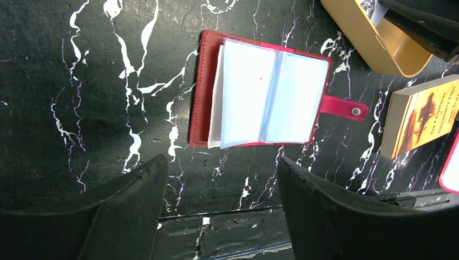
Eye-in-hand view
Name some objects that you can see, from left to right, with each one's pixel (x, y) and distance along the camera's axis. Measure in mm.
- red leather card holder: [211, 40], 198 mm
- yellow plastic container: [385, 48], 239 mm
- yellow paperback book: [418, 115], 359 mm

